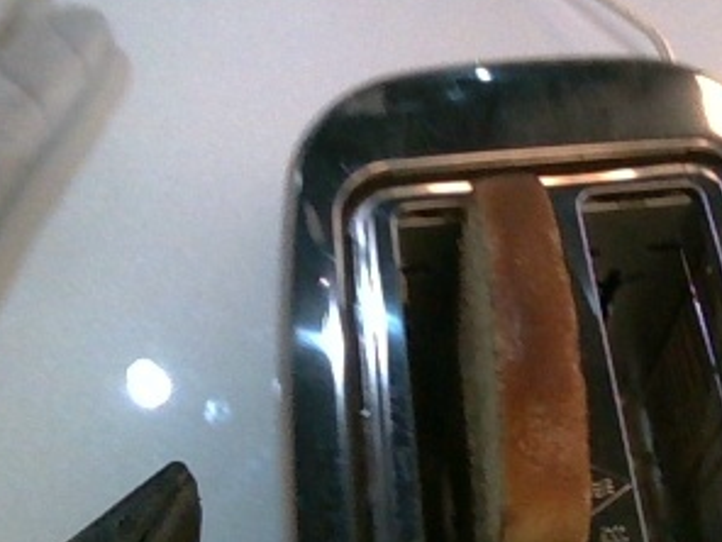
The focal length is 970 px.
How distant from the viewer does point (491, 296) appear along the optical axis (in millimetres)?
223

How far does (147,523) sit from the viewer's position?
0.299 feet

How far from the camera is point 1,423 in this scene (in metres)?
0.47

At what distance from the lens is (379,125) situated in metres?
0.30

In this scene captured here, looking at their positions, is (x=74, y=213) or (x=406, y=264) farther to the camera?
(x=74, y=213)

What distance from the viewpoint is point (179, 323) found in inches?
19.23

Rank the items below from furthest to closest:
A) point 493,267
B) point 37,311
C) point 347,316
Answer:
point 37,311 → point 347,316 → point 493,267

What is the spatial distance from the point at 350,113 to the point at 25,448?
0.25 m

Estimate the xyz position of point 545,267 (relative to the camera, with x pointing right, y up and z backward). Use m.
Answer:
(0.043, 0.001, -0.223)

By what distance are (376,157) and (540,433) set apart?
11.5 centimetres

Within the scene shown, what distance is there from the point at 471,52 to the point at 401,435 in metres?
0.37

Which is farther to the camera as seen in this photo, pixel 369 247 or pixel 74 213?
pixel 74 213

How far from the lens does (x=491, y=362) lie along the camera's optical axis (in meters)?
0.22

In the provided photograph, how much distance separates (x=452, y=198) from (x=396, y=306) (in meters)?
0.04

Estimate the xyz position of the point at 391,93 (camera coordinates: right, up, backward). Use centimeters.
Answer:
(1.0, 5.5, -30.5)

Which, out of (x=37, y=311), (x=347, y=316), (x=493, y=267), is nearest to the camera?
(x=493, y=267)

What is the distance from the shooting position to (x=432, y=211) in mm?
288

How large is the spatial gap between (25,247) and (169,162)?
3.30 inches

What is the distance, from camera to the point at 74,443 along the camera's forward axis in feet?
1.50

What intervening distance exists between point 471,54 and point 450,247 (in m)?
0.30

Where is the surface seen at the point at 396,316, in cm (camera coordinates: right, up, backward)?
(1.0, -1.2, -26.6)

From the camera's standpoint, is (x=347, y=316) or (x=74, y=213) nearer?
(x=347, y=316)

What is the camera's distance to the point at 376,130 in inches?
11.74
